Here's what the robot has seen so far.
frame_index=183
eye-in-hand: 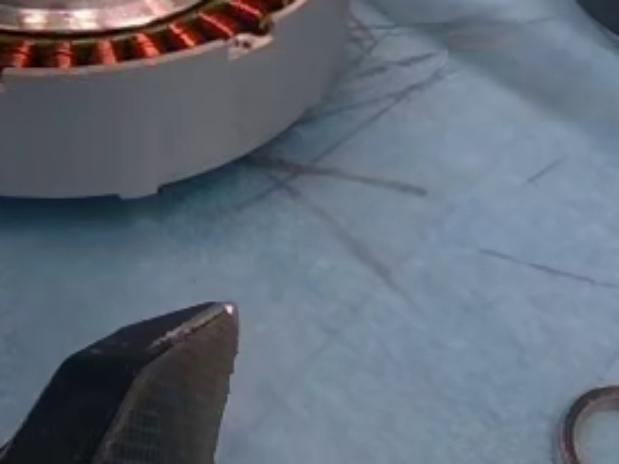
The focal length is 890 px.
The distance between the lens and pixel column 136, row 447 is 0.076 metres.
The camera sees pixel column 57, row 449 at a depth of 0.070 metres.
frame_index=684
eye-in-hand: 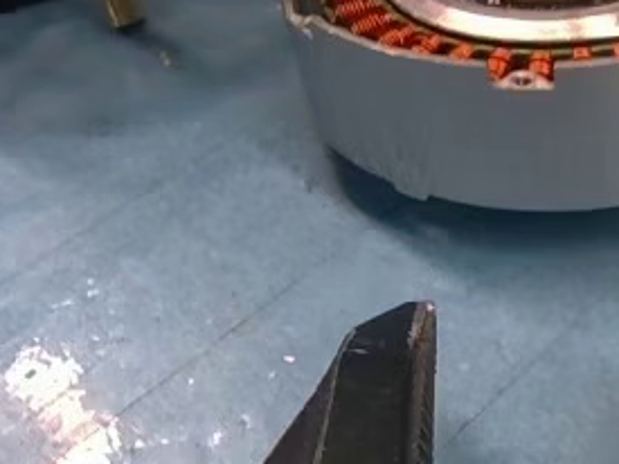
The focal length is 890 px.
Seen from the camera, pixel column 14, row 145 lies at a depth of 0.178 metres.
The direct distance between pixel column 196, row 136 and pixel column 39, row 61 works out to 0.050 metres.
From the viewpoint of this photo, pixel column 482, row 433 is 0.112 metres away.
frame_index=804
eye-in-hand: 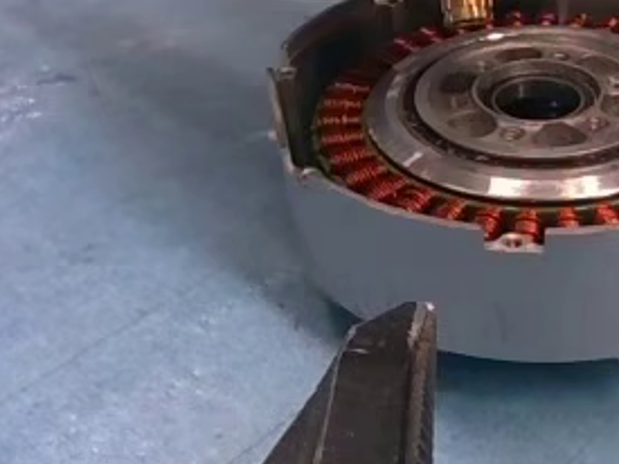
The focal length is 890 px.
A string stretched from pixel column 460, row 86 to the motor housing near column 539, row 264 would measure 0.050 metres.
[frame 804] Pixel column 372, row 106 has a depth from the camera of 0.158 metres.
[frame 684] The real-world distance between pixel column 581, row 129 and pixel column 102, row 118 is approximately 0.100 metres.
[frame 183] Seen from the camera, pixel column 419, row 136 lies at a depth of 0.168 metres.
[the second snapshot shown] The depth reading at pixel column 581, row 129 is 0.114 metres.
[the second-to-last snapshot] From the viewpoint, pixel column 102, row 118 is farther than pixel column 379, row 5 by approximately 0.036 metres.
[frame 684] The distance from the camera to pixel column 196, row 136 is 0.170 metres.
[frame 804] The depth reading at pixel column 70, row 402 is 0.150 metres.
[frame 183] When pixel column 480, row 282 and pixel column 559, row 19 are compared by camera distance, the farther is pixel column 559, row 19.
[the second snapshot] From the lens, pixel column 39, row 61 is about 0.199 metres away.
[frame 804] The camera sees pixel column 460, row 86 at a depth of 0.159 metres.
